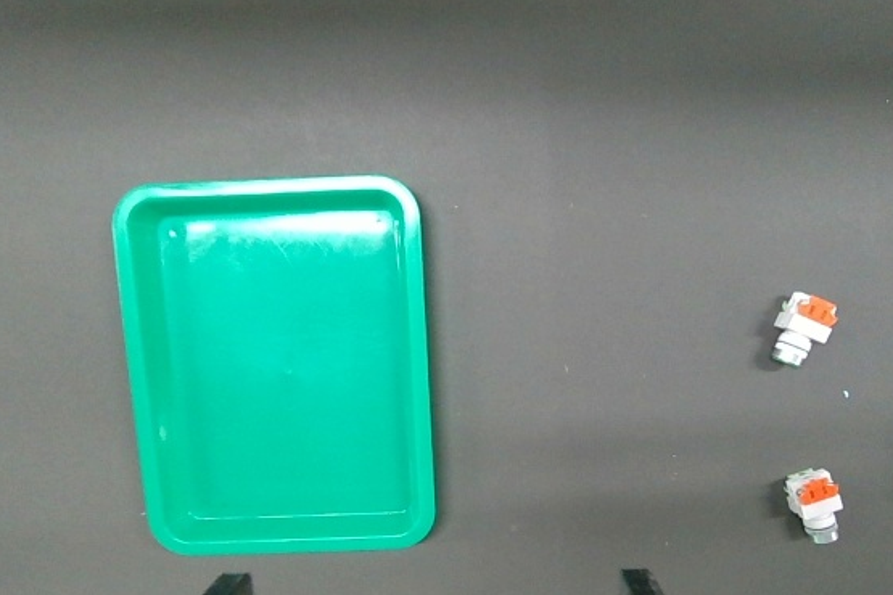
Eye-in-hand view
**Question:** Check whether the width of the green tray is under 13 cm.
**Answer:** Nope

